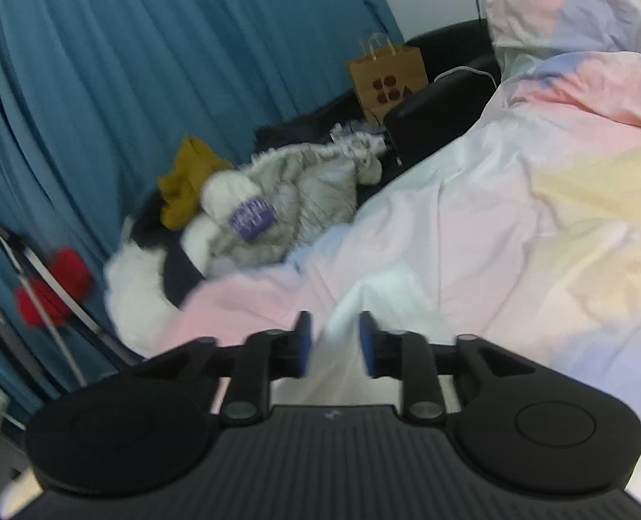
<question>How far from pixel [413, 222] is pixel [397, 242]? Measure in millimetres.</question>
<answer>27 millimetres</answer>
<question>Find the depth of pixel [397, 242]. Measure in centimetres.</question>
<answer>27.8 centimetres</answer>
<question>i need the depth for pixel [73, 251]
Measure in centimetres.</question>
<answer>106.9 centimetres</answer>
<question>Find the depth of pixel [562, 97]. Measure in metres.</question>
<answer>0.336 metres</answer>
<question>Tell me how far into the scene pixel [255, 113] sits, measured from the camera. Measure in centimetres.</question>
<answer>117.8 centimetres</answer>
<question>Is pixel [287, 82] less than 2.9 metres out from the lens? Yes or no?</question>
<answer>Yes</answer>
